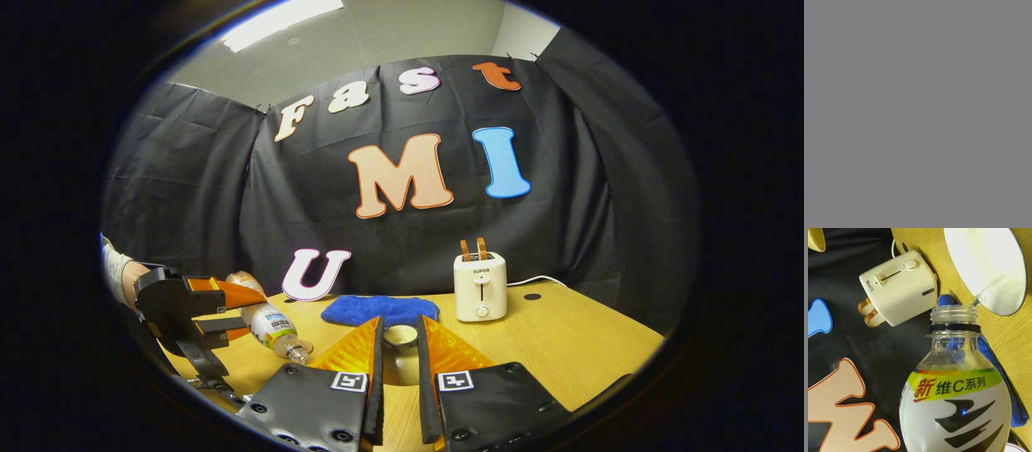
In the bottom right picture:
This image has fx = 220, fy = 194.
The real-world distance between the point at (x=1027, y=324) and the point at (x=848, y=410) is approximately 70.0 centimetres.
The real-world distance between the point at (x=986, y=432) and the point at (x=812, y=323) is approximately 85.7 centimetres.
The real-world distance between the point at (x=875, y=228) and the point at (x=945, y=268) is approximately 67.4 centimetres.
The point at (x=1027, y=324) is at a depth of 19.4 centimetres.
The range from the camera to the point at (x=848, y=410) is 70.8 centimetres.
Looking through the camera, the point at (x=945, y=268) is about 38.5 centimetres away.
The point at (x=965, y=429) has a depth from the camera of 7.9 centimetres.
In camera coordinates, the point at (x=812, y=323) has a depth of 78.7 centimetres.
